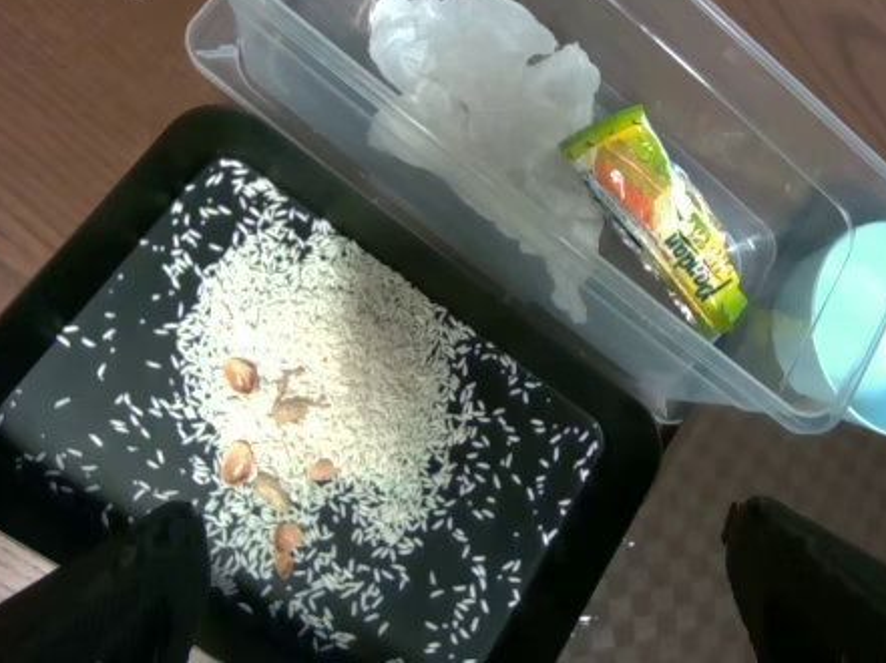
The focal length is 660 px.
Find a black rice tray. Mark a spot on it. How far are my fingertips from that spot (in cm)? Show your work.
Where the fingertips would meet: at (456, 534), depth: about 9.5 cm
Black rice tray: at (414, 503), depth: about 31.7 cm
Ahead = object depth - fingertip depth = 31.7 - 9.5 = 22.2 cm
Right of the fingertips: about -2.2 cm
Down from the fingertips: about 6.3 cm
Distance = sqrt(ahead^2 + right^2 + down^2) = sqrt(22.2^2 + (-2.2)^2 + 6.3^2) = 23.2 cm
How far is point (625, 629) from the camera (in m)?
0.339
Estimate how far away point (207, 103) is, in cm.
31.9
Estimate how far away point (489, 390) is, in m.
0.336
